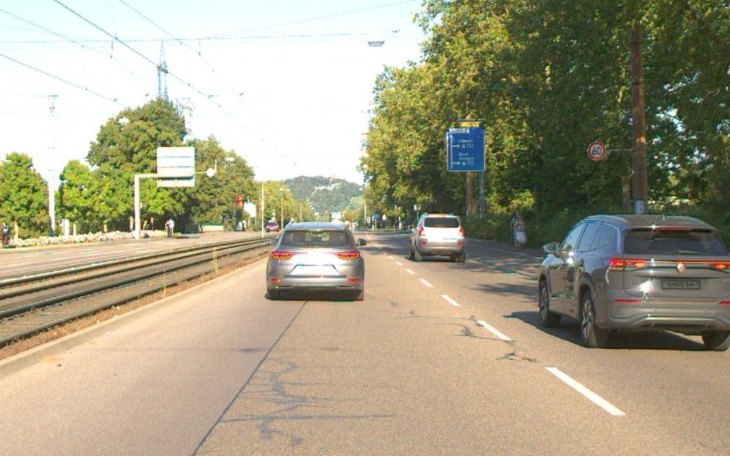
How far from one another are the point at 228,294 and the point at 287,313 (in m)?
4.72

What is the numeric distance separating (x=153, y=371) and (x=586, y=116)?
133ft

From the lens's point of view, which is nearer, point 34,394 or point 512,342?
point 34,394

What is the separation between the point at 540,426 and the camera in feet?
28.9

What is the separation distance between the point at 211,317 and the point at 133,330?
2398mm

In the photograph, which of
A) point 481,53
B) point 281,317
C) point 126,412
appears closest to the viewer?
point 126,412

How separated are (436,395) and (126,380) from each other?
297 cm

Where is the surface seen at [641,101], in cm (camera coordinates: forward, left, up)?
(3920, -929, 407)

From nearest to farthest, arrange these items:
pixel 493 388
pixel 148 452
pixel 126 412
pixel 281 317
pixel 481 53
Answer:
1. pixel 148 452
2. pixel 126 412
3. pixel 493 388
4. pixel 281 317
5. pixel 481 53

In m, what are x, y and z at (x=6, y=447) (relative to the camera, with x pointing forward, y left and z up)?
(7.53, 2.36, -1.38)

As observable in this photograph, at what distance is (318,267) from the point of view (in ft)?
67.3

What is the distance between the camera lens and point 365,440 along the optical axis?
26.6ft

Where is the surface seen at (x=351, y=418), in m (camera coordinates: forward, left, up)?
(8.88, 0.11, -1.40)

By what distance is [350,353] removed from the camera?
13379 mm

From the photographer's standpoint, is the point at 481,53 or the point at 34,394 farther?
the point at 481,53

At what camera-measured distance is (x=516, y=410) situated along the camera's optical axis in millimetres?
9545

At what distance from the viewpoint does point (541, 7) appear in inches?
1787

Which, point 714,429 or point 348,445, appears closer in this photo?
point 348,445

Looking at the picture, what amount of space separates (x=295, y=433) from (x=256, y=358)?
4553mm

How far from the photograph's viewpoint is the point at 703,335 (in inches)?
542

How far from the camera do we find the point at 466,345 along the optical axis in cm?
1458

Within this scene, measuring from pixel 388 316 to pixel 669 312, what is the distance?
6333mm

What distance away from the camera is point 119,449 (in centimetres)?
755
